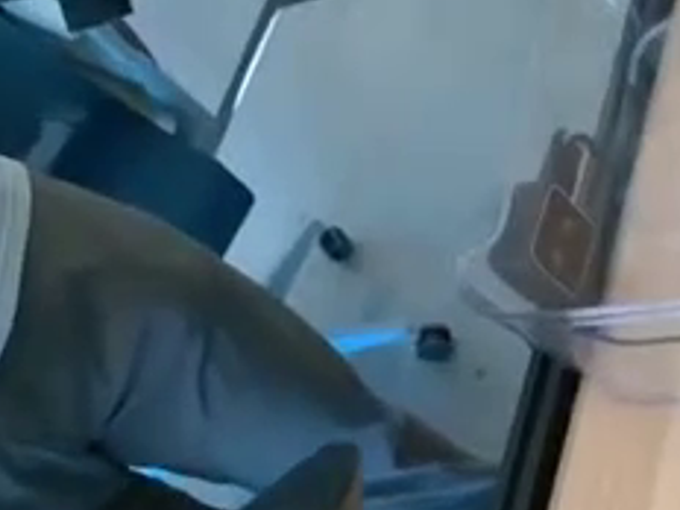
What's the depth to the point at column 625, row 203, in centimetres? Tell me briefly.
47.8 cm or so.
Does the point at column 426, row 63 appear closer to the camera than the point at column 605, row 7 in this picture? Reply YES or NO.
NO.
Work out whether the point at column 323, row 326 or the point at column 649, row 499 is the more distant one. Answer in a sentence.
The farther one is the point at column 323, row 326.
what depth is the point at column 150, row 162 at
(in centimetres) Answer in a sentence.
The depth is 147.7 cm.
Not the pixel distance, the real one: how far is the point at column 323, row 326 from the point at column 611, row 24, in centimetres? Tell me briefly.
Looks like 135.0 cm.
